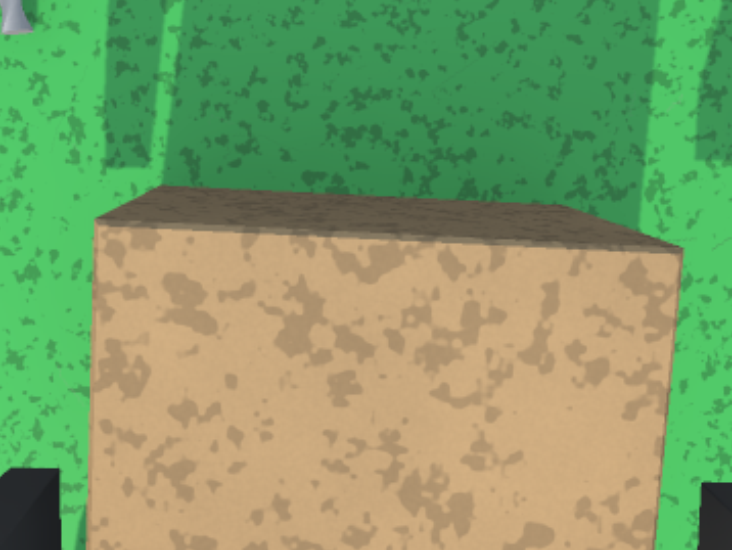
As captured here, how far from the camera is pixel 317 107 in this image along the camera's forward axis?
17.0 centimetres

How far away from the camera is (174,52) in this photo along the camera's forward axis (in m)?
0.166

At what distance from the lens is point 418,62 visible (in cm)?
17.0

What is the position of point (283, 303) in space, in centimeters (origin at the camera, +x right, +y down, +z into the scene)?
(-1.1, 0.4, 11.9)

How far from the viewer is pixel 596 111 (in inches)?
6.86

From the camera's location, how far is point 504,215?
15.0 cm

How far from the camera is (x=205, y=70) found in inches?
6.59

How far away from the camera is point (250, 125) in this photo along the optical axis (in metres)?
0.170

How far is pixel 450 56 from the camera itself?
17.0cm
